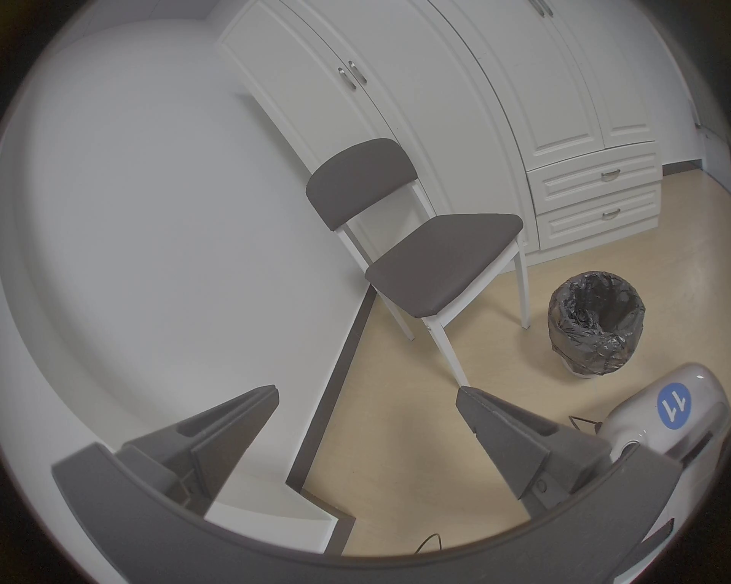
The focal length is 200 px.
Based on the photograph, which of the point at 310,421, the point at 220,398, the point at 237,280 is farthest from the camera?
the point at 310,421

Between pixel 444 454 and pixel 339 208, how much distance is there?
0.831 meters

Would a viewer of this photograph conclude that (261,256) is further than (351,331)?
No

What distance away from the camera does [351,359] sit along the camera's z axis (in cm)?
101.7

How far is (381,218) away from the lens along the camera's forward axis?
2.820 ft

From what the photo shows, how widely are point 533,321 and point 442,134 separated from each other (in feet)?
2.505

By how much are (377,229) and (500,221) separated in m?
0.563

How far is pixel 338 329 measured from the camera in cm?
101.3

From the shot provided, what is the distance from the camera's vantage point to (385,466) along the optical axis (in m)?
0.524

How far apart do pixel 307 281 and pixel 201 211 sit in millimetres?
543

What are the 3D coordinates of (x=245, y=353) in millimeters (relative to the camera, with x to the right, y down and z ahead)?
(-416, 211, 608)

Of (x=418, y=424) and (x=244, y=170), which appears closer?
(x=418, y=424)

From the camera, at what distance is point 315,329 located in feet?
2.935

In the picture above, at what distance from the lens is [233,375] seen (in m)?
0.554

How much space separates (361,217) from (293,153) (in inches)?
27.14

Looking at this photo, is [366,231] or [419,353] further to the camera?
[366,231]

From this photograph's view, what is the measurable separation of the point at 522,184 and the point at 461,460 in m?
0.963

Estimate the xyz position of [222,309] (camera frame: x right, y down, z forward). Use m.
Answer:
(-0.484, 0.055, 0.580)

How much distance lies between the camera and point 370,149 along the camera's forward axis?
577 millimetres

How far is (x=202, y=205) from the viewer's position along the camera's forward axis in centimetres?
57.0

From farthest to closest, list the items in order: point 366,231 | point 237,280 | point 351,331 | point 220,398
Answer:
point 351,331
point 366,231
point 237,280
point 220,398

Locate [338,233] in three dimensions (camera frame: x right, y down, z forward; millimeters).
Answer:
(-89, -200, 641)

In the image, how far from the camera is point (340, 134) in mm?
653
